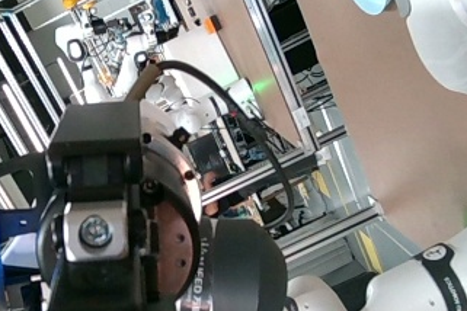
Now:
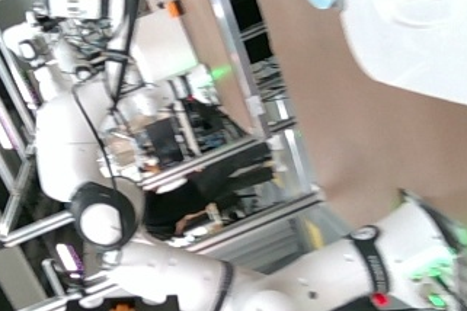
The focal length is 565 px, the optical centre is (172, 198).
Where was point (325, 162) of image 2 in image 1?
[382, 174]
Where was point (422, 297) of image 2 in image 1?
out of view
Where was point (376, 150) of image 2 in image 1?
[441, 161]
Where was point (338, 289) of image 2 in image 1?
out of view
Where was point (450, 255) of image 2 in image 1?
out of view
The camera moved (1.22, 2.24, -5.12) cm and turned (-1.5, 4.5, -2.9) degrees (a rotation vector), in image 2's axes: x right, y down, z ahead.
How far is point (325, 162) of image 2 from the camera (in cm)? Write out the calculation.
In image 1: (382, 174)
Lens distortion: small
Corrected for the turn = (382, 174) rotated by (1.5, -4.5, 2.9) degrees = (334, 169)
Parallax in x = 334 - 325 = 9 px, too small to triangulate
Depth ≈ 152.4 cm
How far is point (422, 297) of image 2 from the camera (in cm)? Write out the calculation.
In image 1: out of view, so can't triangulate
Depth ≈ 101.6 cm
